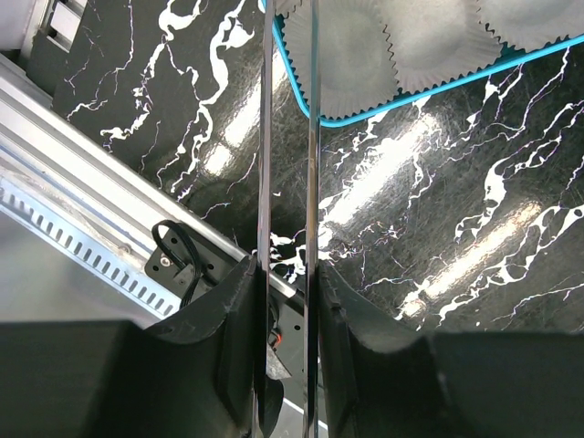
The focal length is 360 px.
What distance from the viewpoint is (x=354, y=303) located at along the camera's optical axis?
0.096m

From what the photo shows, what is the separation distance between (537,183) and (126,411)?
29.6cm

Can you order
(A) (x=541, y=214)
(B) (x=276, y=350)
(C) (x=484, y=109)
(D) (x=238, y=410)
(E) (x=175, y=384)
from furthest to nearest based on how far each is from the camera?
(B) (x=276, y=350), (A) (x=541, y=214), (C) (x=484, y=109), (D) (x=238, y=410), (E) (x=175, y=384)

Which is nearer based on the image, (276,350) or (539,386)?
(539,386)

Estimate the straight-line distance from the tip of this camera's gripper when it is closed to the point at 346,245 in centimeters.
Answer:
16.2

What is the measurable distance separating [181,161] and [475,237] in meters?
0.247

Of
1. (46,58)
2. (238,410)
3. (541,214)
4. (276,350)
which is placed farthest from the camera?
(276,350)

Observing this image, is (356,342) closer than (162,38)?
Yes

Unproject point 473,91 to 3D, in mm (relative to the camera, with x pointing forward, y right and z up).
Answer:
(238, 121, 88)

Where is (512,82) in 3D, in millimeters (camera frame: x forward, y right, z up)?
(232, 145, 92)

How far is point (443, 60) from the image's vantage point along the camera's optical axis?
21.2 cm

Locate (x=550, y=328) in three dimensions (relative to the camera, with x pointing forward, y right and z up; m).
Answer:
(0.306, 0.224, -0.093)

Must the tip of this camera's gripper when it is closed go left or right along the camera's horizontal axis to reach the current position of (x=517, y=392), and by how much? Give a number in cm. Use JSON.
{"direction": "right", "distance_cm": 2.1}

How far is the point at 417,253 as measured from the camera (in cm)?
29.6

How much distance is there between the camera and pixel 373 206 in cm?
28.5

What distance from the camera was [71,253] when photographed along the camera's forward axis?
1.172ft

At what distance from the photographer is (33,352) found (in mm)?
32

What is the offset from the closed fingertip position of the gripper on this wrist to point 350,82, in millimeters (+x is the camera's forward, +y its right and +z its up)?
(81, 39, 110)

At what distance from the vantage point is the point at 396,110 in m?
0.251

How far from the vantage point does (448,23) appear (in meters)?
0.204

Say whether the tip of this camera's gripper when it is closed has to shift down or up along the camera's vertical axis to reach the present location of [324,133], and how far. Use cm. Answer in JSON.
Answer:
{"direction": "up", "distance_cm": 8.6}

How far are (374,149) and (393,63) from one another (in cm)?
6.4

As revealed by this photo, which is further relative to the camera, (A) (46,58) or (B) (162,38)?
(A) (46,58)

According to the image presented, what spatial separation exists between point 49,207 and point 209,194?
0.165m

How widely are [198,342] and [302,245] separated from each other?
0.822 ft

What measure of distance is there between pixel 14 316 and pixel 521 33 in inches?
21.66

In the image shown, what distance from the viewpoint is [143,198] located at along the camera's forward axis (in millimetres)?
317
